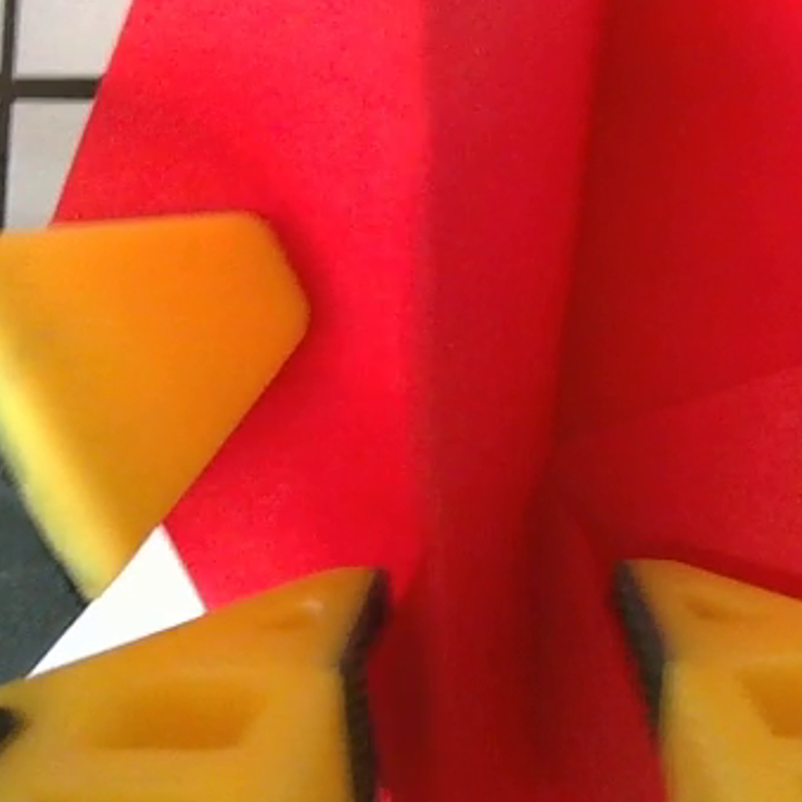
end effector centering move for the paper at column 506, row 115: Right by 0.0 in; up by 1.7 in.
